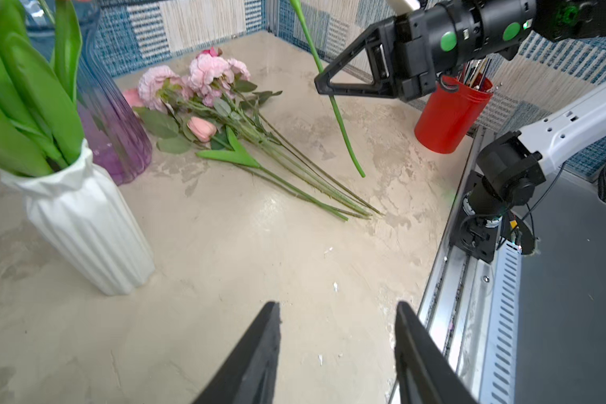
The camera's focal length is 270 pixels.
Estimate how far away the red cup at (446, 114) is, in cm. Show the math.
Actual size ≈ 15.1 cm
Edges: (425, 146), (467, 85)
Size in pixels = sqrt((467 - 425)^2 + (146 - 85)^2) = 74 px
Distance from the camera = focal length * actual size / size in pixels = 270 * 15.1 / 74 = 55.1 cm
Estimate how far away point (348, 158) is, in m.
0.542
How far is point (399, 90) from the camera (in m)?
0.263
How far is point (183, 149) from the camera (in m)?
0.471
